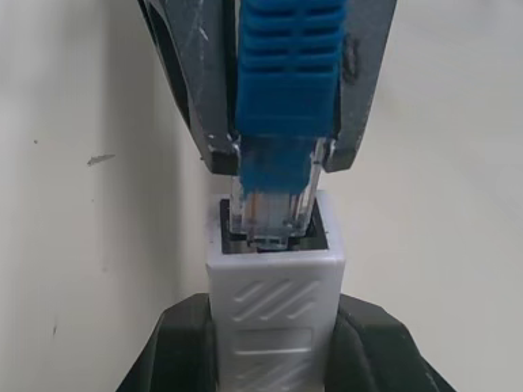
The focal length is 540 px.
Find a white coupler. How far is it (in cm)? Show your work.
Pixel: (275, 307)
Edges: (209, 302), (340, 293)
Size in pixels = √((340 - 209)² + (302 - 293)²) = 131 px
Actual size ≈ 1.9 cm
Distance = focal length × actual size / size in pixels = 540 × 1.9 / 131 = 7.8 cm
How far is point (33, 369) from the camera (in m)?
0.103
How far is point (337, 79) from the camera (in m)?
0.063
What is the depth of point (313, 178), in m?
0.072
